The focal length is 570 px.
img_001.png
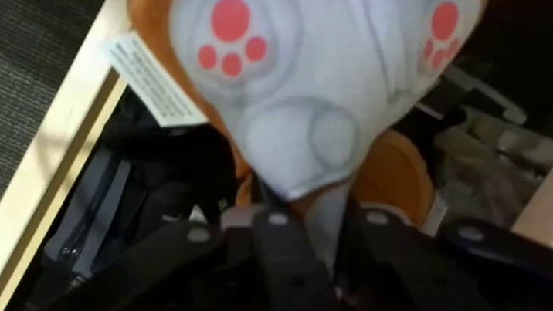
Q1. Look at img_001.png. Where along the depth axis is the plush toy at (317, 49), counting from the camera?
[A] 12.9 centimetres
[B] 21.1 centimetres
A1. A

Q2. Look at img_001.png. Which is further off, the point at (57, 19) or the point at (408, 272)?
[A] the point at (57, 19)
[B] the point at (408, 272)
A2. A

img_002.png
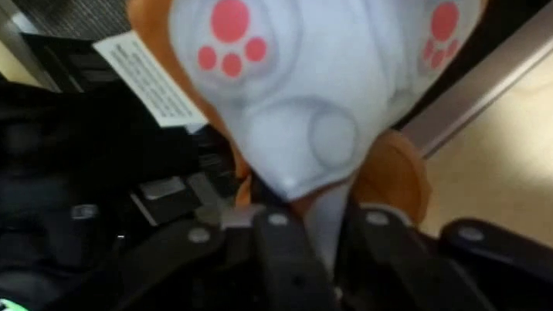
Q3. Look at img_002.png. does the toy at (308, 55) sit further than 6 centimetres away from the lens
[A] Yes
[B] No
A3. A

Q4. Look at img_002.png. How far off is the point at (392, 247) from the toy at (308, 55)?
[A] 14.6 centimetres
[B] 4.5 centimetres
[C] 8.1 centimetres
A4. B

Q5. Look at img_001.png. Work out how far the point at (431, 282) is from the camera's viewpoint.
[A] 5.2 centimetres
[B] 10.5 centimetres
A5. B

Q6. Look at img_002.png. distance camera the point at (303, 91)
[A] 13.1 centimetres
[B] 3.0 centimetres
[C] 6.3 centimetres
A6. A

